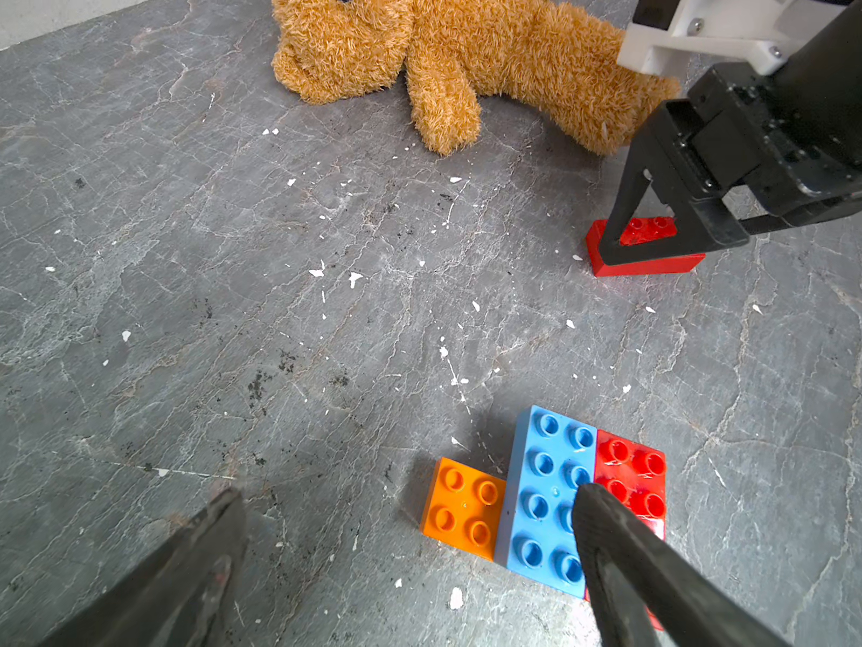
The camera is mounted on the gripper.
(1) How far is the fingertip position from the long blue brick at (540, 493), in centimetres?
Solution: Approximately 8.3 centimetres
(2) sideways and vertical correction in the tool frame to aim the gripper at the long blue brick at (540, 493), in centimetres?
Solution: 5.4 centimetres to the right, 4.7 centimetres down
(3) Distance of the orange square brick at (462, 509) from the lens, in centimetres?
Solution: Approximately 16.7 centimetres
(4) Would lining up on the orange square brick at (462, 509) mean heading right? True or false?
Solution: True
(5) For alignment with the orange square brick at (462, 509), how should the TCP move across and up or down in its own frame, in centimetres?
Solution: 2.3 centimetres to the right, 6.4 centimetres down
